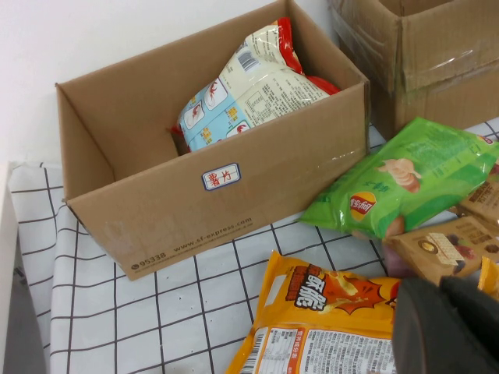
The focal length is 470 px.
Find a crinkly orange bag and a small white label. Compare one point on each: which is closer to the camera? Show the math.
Crinkly orange bag: pixel (327, 308), depth ≈ 39.5 cm
Small white label: pixel (221, 176), depth ≈ 47.4 cm
Comparison: 39.5 < 47.4
Answer: crinkly orange bag
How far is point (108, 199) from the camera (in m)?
0.45
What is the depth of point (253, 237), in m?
0.56
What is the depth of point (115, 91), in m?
0.60
